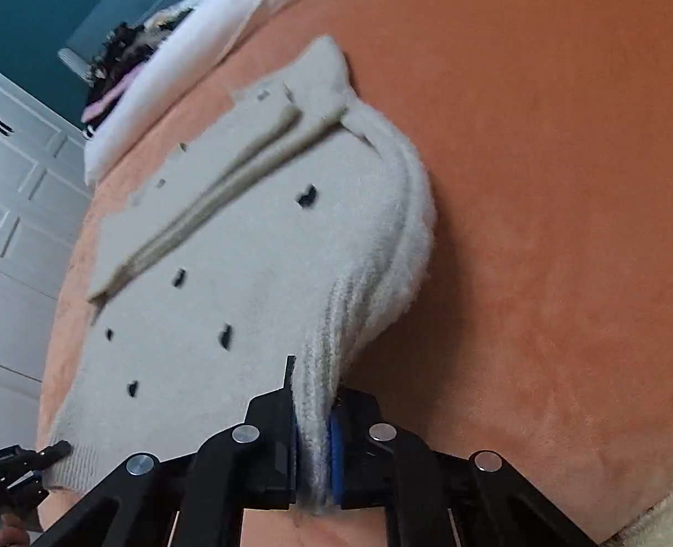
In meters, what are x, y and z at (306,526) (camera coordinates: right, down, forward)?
(-0.014, 0.139, 0.150)

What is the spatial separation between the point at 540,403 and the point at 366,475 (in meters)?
0.10

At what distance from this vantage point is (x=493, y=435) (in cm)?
13.0

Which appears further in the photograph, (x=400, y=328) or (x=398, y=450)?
(x=400, y=328)

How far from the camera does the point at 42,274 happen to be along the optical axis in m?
1.15

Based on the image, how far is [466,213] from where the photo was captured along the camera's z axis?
18.9 centimetres

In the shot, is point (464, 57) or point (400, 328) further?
point (464, 57)

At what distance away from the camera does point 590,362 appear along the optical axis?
0.12 meters

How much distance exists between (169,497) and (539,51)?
36.3 cm

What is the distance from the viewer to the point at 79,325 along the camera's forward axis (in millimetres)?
475

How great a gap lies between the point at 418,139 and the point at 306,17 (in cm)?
55.8

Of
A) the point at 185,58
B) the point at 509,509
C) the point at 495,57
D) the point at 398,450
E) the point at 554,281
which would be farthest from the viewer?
the point at 185,58

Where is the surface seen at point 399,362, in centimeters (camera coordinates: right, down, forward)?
(3.3, 4.6, 17.1)

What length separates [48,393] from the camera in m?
0.46

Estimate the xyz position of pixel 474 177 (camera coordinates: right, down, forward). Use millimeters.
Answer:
(88, -61, 196)

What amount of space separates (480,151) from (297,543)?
265mm

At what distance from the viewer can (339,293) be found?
126mm

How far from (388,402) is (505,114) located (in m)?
0.21

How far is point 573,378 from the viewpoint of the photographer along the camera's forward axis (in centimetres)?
12.1

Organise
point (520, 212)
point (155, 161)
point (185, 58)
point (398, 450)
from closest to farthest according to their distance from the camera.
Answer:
point (398, 450)
point (520, 212)
point (155, 161)
point (185, 58)

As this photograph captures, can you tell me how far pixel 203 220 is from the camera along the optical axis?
12.64 inches

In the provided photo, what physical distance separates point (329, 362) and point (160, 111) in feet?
3.25

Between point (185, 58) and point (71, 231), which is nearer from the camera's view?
point (185, 58)
